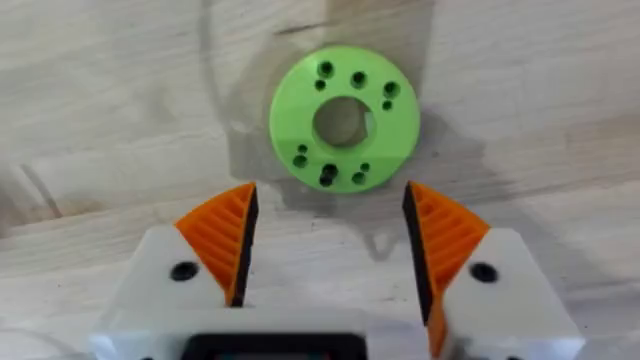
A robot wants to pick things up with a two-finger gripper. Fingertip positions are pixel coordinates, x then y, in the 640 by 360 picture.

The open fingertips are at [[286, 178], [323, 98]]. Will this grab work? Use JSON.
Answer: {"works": false, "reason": "finger_hits_object"}

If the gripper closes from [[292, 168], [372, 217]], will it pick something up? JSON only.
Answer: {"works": false, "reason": "finger_hits_object"}

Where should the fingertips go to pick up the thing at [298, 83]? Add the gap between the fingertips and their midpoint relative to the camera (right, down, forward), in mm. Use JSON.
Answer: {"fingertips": [[348, 118], [433, 115]], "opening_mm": 52, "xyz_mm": [41, -36, 227]}

